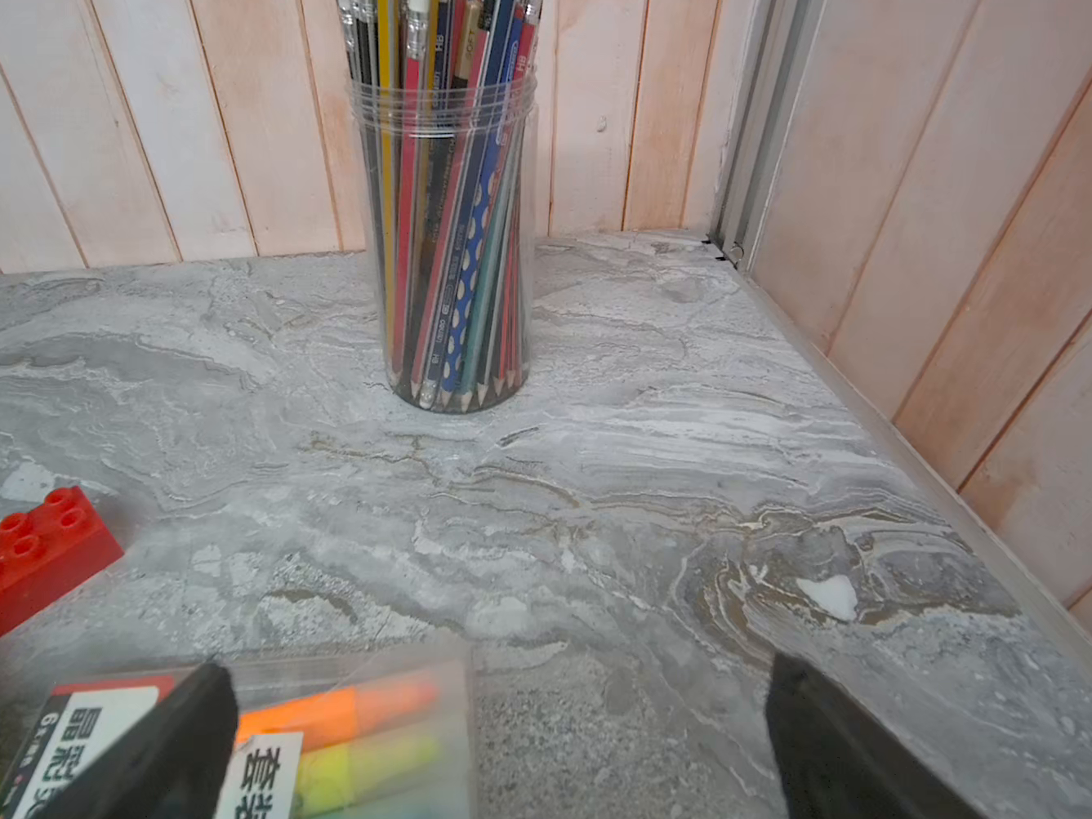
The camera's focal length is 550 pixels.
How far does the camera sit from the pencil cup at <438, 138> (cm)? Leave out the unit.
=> 21.7
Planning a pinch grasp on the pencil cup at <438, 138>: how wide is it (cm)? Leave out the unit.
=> 7.6
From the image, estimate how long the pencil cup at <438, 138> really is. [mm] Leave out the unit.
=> 145
